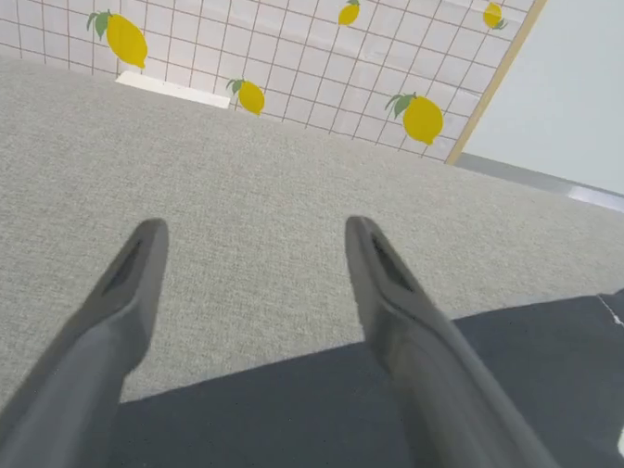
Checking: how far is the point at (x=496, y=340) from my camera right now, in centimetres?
24.3

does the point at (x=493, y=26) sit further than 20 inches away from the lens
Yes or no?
yes

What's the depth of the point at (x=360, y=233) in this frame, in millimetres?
103

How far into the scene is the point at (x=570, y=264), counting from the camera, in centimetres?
32.9

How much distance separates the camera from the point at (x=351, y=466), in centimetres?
17.1

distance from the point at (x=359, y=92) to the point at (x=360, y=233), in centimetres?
81.4

